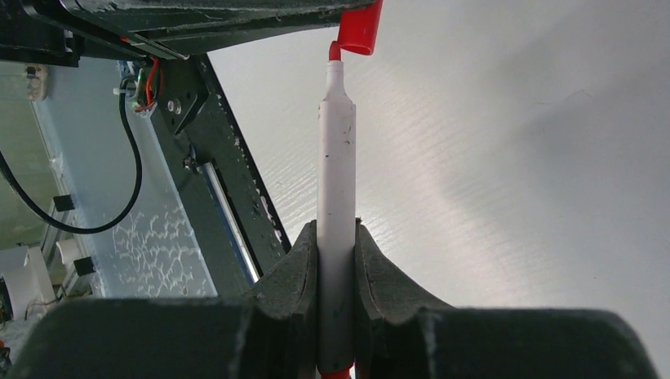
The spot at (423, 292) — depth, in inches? About 3 inches
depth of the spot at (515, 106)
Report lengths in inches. About 6 inches
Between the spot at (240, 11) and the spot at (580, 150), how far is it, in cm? About 14 centimetres
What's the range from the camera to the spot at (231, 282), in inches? About 13 inches
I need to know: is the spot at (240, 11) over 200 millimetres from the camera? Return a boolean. False
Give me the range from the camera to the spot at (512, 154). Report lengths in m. About 0.15 metres
